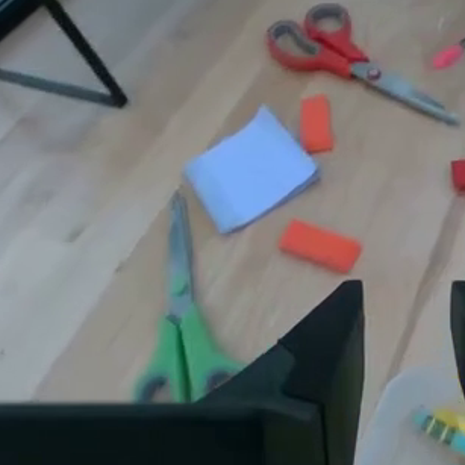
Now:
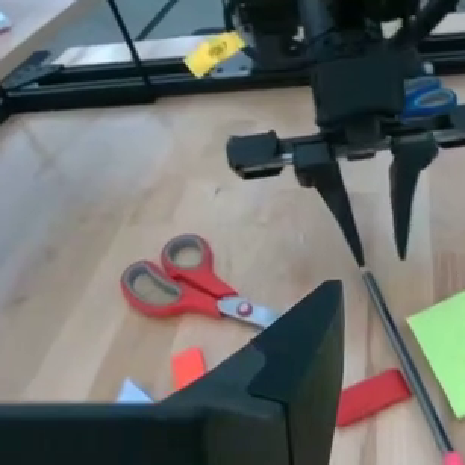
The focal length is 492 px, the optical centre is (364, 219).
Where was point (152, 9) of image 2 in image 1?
out of view
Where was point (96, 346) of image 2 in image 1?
[240, 80]
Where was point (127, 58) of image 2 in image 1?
out of view
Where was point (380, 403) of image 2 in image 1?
out of view
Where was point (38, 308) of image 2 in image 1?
[198, 43]
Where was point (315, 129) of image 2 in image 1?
out of view
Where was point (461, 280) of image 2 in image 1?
out of view
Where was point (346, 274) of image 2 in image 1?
out of view
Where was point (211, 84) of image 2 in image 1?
out of view
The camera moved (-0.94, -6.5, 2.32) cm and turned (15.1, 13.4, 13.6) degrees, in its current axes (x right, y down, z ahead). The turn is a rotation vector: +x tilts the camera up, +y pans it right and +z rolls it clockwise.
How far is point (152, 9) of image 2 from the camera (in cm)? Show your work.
Match in image 1: out of view, so can't triangulate
Depth: about 314.2 cm
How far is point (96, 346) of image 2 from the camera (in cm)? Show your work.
Match in image 1: (240, 80)
Lens distortion: small
Corrected for the turn = (240, 80) rotated by (-15.1, -13.4, -13.6) degrees = (98, 255)
Disparity in y = 255 - 346 = -91 px
Pixels from centre = 255 - 219 = 36 px
Depth = (focal length * move down - pixels from centre * move ahead) / disparity = (492 * (-6.5) - 36 * 2.32) / (-91) = (-3198 - 83.52) / (-91) = -3281.52 / (-91) = 36.1 cm
